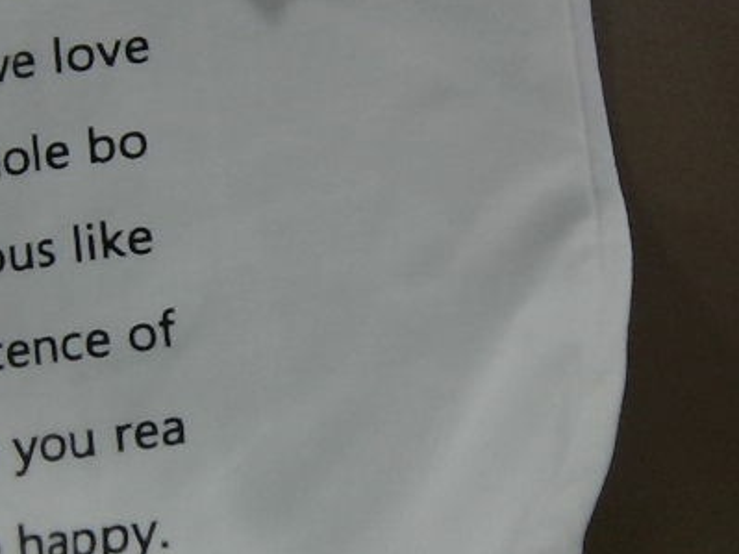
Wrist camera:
How far is the spot at (441, 134) from me, looking through this camera? I need it in inches. Answer in JSON.
Answer:
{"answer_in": 7.8}
How far is the spot at (601, 123) from me, looking through this camera? I need it in inches. Answer in JSON.
Answer:
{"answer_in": 7.7}
How far is the spot at (599, 121) from me, looking through this camera? I need it in inches. Answer in JSON.
Answer:
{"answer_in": 7.7}
How far is the spot at (258, 50) from me, looking through this camera? I need it in inches. Answer in JSON.
Answer:
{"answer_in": 7.9}
How far is the spot at (186, 360) from me, looking through this camera? I need it in inches. Answer in JSON.
Answer:
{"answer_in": 7.8}
How far is the spot at (156, 473) from me, looking through this camera? I need it in inches. Answer in JSON.
Answer:
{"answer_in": 7.8}
Say how far the spot at (186, 360) is from the spot at (232, 67). I need it in inches. Answer in JSON.
Answer:
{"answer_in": 2.7}
